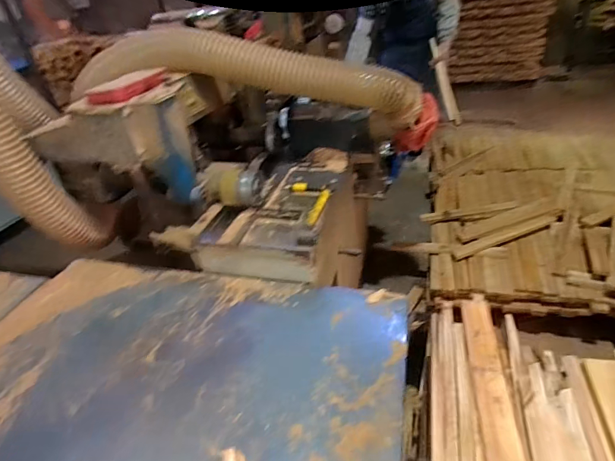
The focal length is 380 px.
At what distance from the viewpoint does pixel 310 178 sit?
1322 millimetres

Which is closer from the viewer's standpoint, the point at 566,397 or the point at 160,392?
the point at 566,397

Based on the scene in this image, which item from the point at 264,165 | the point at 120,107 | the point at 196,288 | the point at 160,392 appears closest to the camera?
the point at 160,392

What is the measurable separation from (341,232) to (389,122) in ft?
1.392

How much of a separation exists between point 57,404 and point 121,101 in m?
0.682

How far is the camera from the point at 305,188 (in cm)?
118.7

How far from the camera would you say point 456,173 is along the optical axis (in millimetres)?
2493

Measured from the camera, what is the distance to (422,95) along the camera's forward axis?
1227mm

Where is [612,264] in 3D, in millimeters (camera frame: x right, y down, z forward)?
(1258, 138, 1567)

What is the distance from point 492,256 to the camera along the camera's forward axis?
175.1 cm

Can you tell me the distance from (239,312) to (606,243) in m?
1.701

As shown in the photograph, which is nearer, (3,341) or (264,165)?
(3,341)

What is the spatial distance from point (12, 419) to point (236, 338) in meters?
0.451

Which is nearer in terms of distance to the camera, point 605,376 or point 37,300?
point 605,376

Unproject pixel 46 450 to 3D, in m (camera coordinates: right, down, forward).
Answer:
(-0.471, 0.396, 0.675)

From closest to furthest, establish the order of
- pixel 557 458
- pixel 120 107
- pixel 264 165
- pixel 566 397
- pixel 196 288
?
pixel 557 458, pixel 566 397, pixel 120 107, pixel 196 288, pixel 264 165

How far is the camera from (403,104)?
1176mm

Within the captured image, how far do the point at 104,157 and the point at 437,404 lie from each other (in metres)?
0.957

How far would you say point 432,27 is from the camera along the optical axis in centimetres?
242.5

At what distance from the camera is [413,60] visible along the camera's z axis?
258.6 cm

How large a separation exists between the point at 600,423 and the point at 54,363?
3.478 feet

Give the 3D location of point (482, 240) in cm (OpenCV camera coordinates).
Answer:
(84.8, 4.7, 184.4)

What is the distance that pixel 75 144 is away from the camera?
38.39 inches
